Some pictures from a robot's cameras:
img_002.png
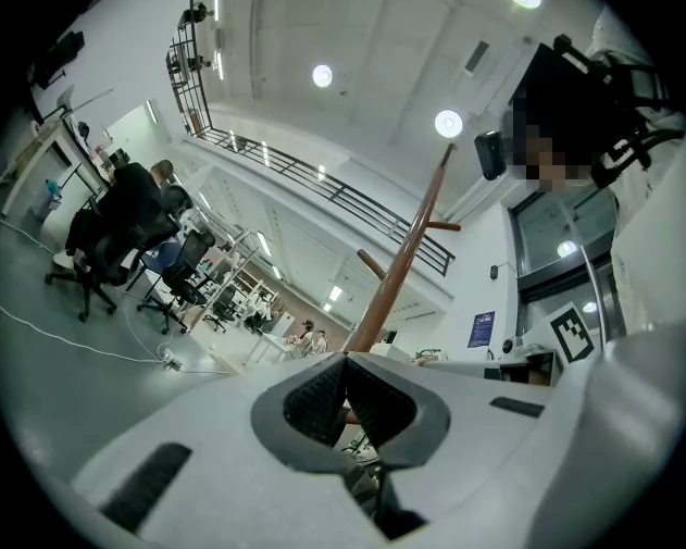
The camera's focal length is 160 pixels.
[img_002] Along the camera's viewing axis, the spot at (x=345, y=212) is 2.7 m out.
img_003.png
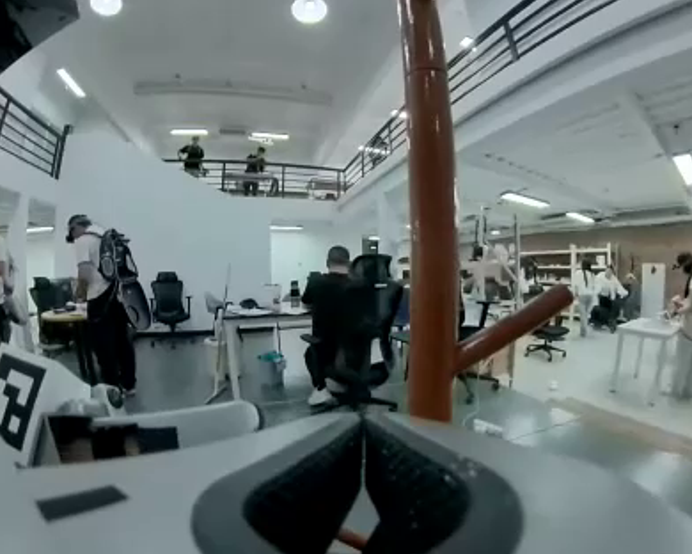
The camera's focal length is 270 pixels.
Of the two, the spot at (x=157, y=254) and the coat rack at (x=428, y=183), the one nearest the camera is the coat rack at (x=428, y=183).
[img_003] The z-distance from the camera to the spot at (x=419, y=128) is 0.2 m.
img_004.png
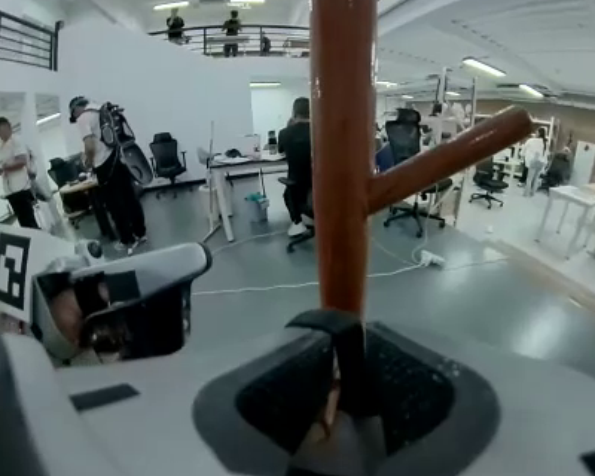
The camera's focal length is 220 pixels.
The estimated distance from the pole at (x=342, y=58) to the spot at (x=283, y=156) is 2.0 m.
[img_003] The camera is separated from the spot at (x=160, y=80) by 5.1 m.
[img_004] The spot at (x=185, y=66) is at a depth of 3.5 m.
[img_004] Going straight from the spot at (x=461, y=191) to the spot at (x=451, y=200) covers 0.2 m.
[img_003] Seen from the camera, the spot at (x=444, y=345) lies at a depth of 0.2 m.
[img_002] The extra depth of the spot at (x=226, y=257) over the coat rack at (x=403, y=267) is 2.0 m.
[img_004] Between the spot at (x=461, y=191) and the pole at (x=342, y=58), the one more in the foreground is the pole at (x=342, y=58).
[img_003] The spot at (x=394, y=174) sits 4.0 m from the camera.
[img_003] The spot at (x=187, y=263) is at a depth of 4.2 m.
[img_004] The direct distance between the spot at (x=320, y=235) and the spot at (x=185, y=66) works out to 5.2 m.
